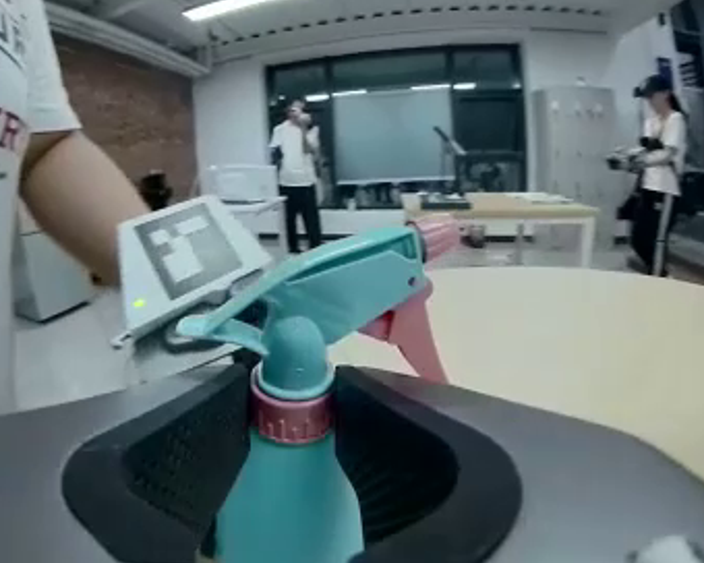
[request] If you measured straight from point (x=197, y=282) to point (x=249, y=7) with a ruler, what would you get?
[reply] They're about 3.91 m apart.
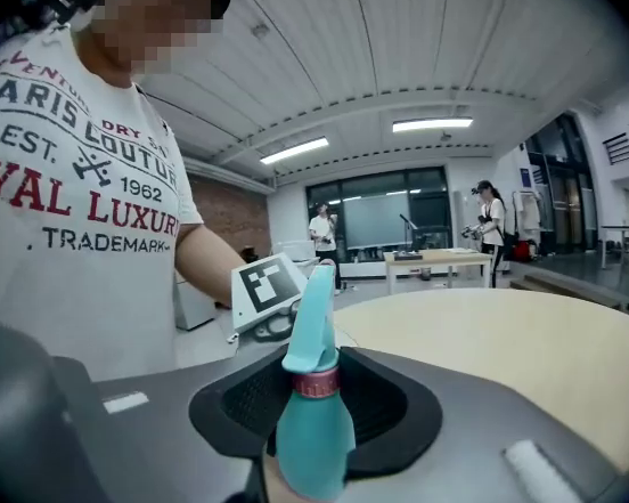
[request] If you measured straight from point (x=300, y=188) to point (x=199, y=317) with a ruler, what would you get?
[reply] They're about 3.77 m apart.
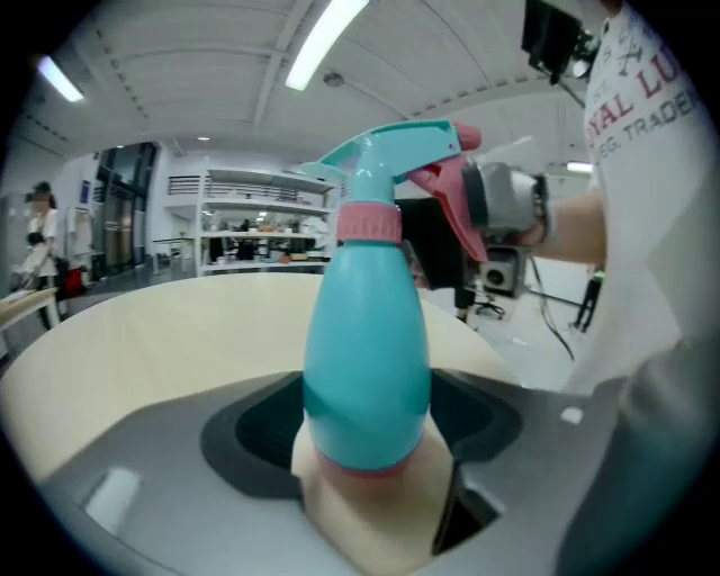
[request] If you measured straight from point (x=315, y=179) to point (x=276, y=144) with a ruler, what would you get?
[reply] They're about 1.33 m apart.
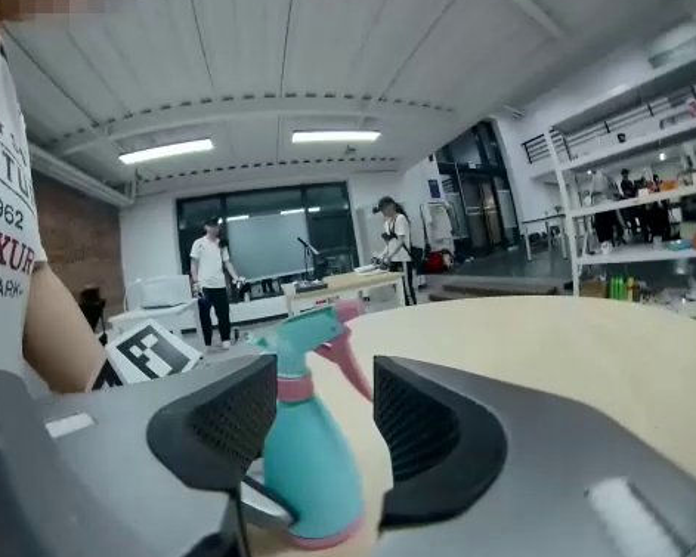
[request] If you measured straight from point (x=306, y=121) to point (x=404, y=129) with a ruler, what would you get?
[reply] They're about 1.65 m apart.
